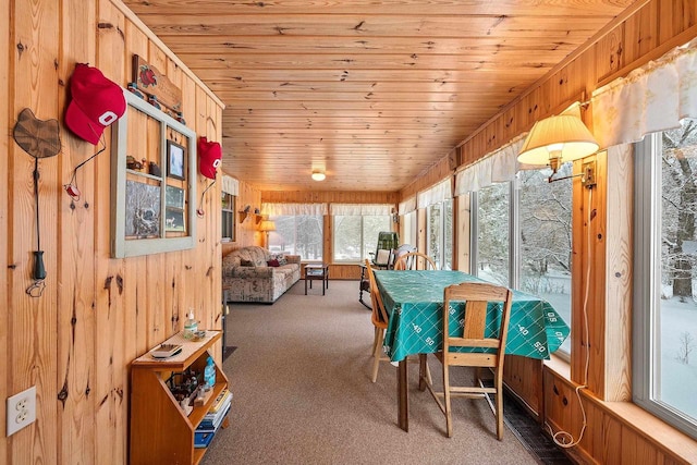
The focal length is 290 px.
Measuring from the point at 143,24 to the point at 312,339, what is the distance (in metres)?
3.05

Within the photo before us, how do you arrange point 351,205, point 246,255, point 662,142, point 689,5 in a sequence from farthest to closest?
point 351,205, point 246,255, point 662,142, point 689,5

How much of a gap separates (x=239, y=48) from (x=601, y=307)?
7.95 ft

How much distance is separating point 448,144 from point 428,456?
3056 millimetres

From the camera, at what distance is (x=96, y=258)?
3.69ft

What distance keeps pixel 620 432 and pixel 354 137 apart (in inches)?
118

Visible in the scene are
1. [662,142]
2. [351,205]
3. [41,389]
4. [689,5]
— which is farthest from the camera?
[351,205]

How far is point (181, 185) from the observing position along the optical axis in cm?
162

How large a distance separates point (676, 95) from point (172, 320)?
8.25 feet

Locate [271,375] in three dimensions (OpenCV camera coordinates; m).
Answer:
(-0.67, 1.24, 2.52)

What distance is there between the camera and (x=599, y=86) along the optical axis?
1.51 metres

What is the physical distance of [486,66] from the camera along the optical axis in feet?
5.98

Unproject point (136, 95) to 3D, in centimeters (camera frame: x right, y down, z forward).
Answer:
(-96, -62, 132)

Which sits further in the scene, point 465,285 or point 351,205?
point 351,205

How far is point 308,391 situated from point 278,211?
5.67 m

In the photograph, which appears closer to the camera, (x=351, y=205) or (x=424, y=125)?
(x=424, y=125)

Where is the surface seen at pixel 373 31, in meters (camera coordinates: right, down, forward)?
(0.13, -1.04, 1.50)

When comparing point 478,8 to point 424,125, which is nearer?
point 478,8

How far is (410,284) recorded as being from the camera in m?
2.40

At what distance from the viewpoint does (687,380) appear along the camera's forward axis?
4.14 ft

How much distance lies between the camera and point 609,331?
148 centimetres

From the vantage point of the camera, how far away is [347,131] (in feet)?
9.96

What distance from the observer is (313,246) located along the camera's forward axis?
303 inches
